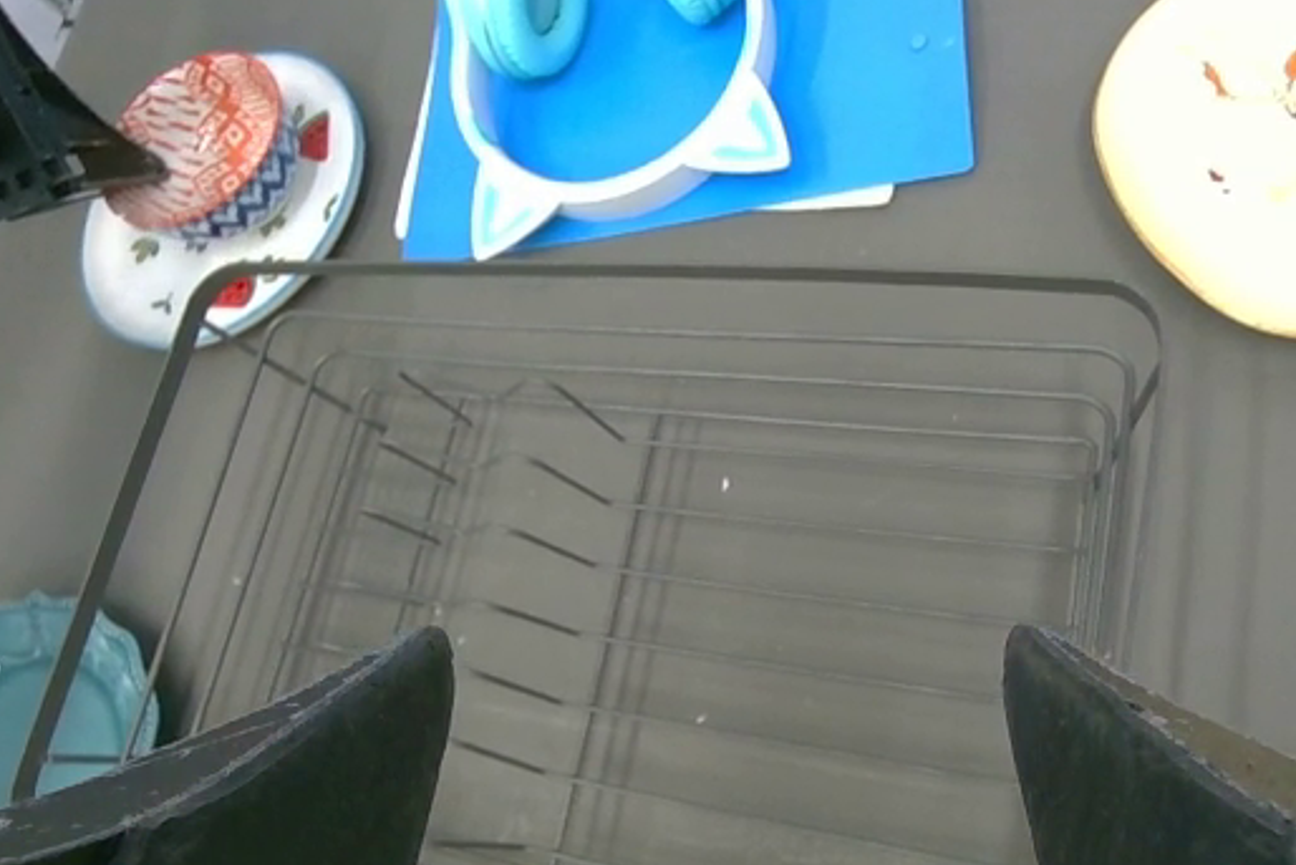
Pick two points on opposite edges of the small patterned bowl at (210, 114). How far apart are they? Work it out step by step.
Actual size ≈ 10.9 cm
Edges: (191, 239), (224, 50)
Size in the image = √((224 - 191)² + (239 - 50)²) = 192 px
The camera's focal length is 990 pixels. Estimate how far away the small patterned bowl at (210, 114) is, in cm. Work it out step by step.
Depth = focal length × actual size / size in the image = 990 × 10.9 / 192 = 56.2 cm
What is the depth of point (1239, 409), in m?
0.397
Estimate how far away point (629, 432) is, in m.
0.480
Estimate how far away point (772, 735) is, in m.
0.415
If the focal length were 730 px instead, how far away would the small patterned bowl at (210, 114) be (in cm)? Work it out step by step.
Depth = focal length × actual size / size in the image = 730 × 10.9 / 192 = 41.4 cm
